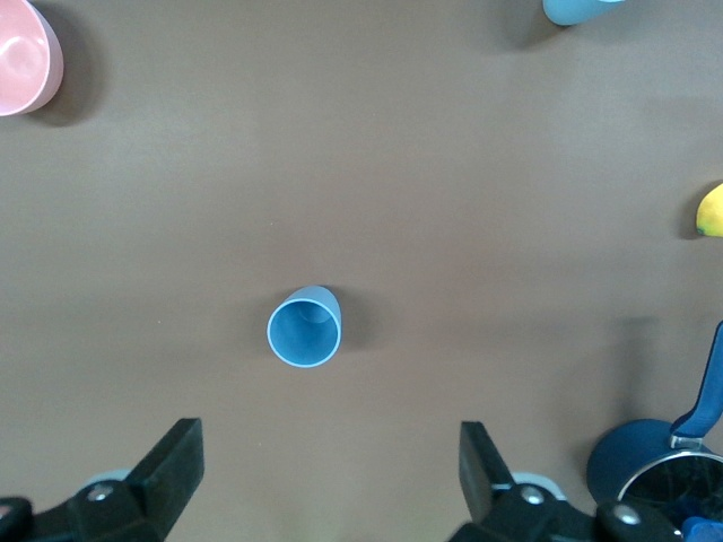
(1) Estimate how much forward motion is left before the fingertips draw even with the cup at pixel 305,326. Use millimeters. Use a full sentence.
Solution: Ignoring sideways offset, the cup at pixel 305,326 is ahead of the fingertips along the approach axis by 395 mm.
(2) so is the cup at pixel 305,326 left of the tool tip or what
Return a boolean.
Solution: true
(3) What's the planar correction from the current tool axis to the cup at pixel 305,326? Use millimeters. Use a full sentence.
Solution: To line the gripper up with the cup at pixel 305,326 in its own frame, it should move 61 mm to the left and 56 mm down.
